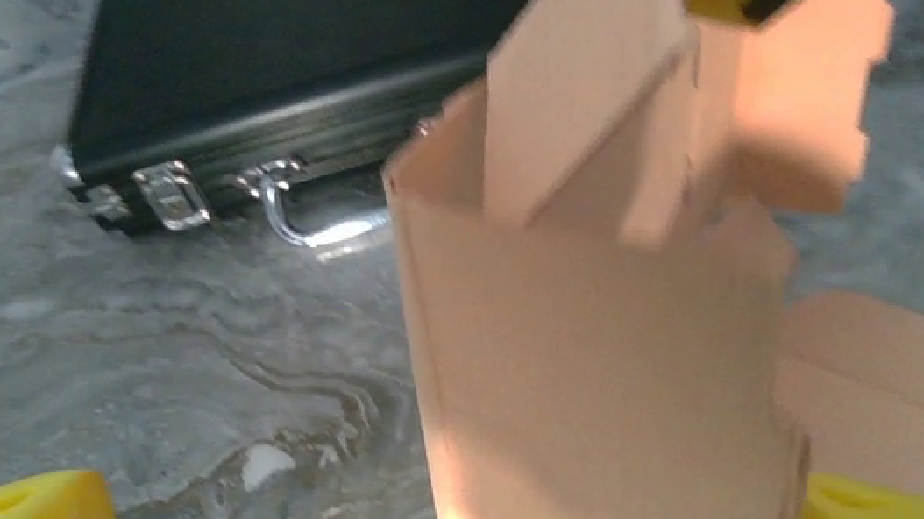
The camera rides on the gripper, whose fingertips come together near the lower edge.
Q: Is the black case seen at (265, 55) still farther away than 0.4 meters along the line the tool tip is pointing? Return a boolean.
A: false
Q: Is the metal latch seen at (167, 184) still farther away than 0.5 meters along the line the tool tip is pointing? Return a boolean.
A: false
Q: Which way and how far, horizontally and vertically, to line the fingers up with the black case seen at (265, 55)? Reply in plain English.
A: Needs 0.078 meters to the left and 0.009 meters up to point at the black case seen at (265, 55).
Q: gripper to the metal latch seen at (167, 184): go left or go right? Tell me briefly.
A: Should be left.
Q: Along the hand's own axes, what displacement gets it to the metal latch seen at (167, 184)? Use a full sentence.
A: Go 0.122 meters to the left, 0.045 meters down and 0.247 meters forward.
